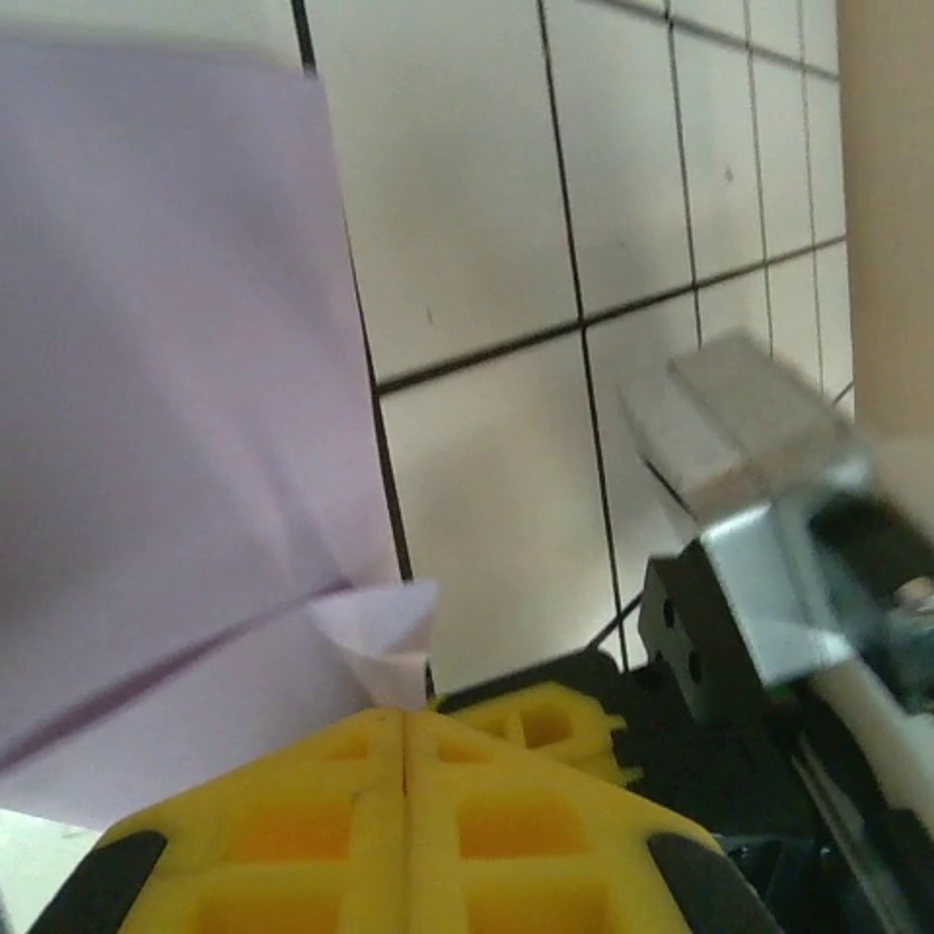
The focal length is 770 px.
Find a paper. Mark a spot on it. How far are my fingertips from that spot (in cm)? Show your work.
Where the fingertips would meet: at (395, 751), depth ≈ 9.4 cm
Paper: at (61, 261), depth ≈ 11.7 cm
Forward = object depth - fingertip depth = 11.7 - 9.4 = 2.3 cm
Right of the fingertips ≈ -5.0 cm
Down from the fingertips ≈ -6.6 cm
Distance = √(forward² + right² + down²) = √(2.3² + (-5.0)² + (-6.6)²) = 8.6 cm
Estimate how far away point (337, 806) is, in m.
0.070
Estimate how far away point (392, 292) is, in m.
0.173
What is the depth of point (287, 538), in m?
0.151
